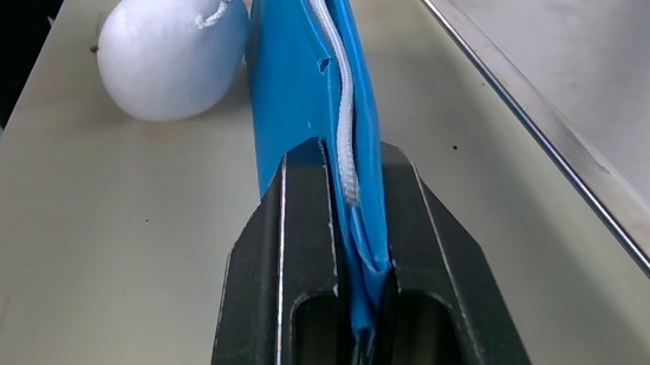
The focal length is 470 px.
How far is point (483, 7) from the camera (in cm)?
23.0
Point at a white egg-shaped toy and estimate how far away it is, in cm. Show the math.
Position in the image: (168, 66)
Edges: (116, 7), (228, 86)
Size in pixels = √((228 − 116)² + (86 − 7)²) = 137 px
Actual size ≈ 4.9 cm
Depth = focal length × actual size / size in pixels = 470 × 4.9 / 137 = 16.8 cm
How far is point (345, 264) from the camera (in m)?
0.063
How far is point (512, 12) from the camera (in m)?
0.227
